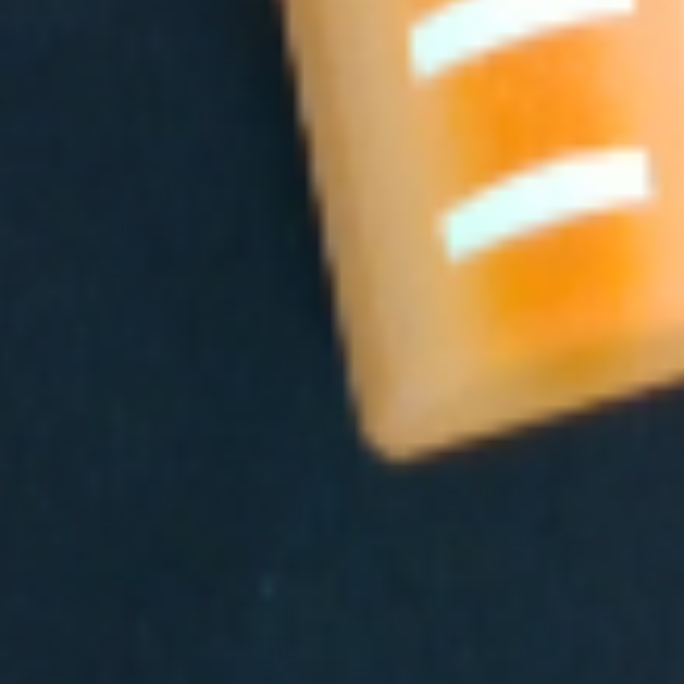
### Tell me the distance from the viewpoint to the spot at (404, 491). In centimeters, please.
approximately 19 cm

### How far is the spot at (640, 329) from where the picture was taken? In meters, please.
approximately 0.15 m

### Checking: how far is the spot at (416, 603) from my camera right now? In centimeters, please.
approximately 19 cm

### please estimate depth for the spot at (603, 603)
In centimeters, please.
approximately 19 cm

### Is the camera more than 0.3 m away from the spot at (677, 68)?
nope

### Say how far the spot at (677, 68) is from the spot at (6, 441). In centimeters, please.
approximately 9 cm

